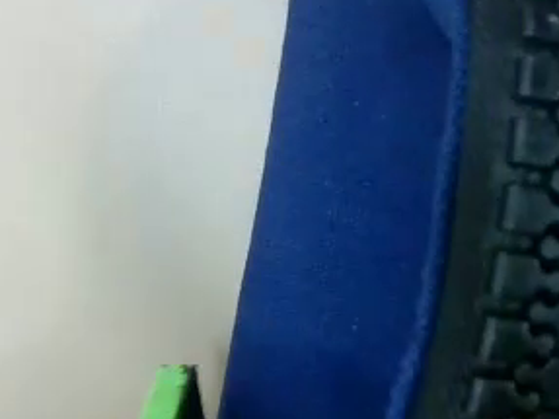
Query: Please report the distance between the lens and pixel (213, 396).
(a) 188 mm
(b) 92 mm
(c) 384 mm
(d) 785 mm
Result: (a)
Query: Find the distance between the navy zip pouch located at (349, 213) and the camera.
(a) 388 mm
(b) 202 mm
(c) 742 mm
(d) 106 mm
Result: (d)
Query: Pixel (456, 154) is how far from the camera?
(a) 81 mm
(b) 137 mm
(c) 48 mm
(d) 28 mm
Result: (a)
